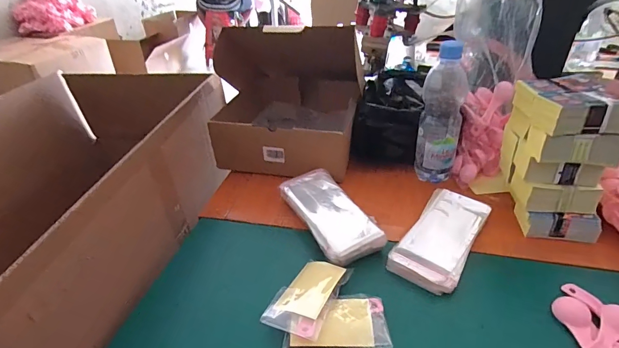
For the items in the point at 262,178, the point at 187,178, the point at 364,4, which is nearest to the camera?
the point at 187,178

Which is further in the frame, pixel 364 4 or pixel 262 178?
pixel 364 4

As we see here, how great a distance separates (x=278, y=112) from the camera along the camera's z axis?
81.8cm

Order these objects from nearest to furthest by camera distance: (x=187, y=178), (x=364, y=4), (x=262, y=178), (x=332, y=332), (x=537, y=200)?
(x=332, y=332) → (x=537, y=200) → (x=187, y=178) → (x=262, y=178) → (x=364, y=4)

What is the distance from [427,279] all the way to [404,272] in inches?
1.22

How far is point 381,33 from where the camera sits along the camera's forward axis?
2.674ft

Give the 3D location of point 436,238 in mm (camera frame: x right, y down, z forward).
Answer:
(180, 91, 496)

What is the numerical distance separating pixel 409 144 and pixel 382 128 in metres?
0.058

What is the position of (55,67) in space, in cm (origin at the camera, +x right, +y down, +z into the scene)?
(-143.7, -60.4, 198.5)

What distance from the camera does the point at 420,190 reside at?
2.052 ft

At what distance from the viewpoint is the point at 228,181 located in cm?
67.3

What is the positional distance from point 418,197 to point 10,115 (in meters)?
0.800

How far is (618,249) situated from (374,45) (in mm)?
601

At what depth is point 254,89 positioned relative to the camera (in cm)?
77.3

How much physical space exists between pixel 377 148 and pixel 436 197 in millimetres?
164

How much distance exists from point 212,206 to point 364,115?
327 millimetres

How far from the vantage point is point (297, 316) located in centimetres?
40.0

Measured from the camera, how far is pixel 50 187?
78.2cm

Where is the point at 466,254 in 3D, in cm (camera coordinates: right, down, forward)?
(21.3, 11.0, 47.7)

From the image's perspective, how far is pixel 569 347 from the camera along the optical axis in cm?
37.8

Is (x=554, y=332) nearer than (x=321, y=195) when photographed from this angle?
Yes

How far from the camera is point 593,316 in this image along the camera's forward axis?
40.1cm
